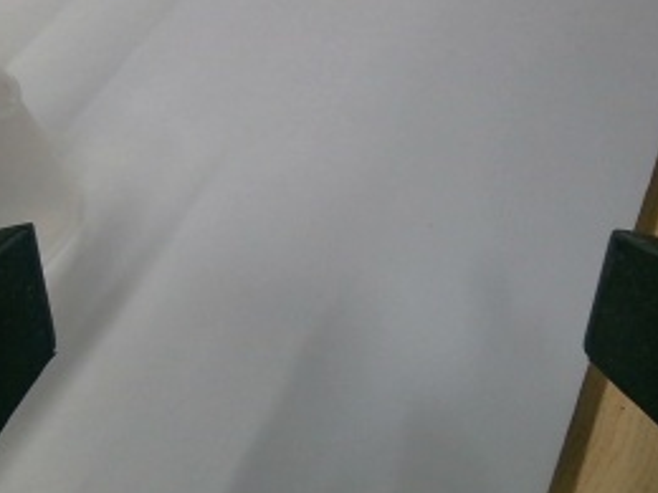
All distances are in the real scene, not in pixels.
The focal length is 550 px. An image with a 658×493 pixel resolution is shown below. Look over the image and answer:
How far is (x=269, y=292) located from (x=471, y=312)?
5.7cm

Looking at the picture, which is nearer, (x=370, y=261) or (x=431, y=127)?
(x=370, y=261)

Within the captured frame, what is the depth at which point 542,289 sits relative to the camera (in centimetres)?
14.9

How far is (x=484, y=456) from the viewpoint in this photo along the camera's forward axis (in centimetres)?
12.7

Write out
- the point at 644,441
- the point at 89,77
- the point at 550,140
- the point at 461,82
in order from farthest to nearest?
the point at 89,77, the point at 461,82, the point at 550,140, the point at 644,441

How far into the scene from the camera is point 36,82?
25.3 centimetres

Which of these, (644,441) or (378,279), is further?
(378,279)

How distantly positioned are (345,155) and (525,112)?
6.0cm

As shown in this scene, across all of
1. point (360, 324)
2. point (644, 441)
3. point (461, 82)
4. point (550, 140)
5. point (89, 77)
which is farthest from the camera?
point (89, 77)

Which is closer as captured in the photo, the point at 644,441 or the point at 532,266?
the point at 644,441

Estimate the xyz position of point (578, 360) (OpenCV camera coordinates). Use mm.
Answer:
(59, 27, 136)

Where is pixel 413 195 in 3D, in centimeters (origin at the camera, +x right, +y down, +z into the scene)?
(2.6, -1.6, 17.4)

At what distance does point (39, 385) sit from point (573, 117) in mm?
185

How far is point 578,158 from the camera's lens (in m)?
0.171

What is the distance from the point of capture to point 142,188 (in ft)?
0.650

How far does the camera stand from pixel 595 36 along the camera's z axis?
0.199 metres

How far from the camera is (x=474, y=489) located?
0.124 meters

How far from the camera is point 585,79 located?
0.188 metres

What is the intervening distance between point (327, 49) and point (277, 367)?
0.136m

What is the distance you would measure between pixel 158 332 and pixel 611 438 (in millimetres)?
121

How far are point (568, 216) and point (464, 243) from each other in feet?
0.097

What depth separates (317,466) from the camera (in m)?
0.132

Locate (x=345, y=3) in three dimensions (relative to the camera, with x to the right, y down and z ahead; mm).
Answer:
(7, -104, 239)
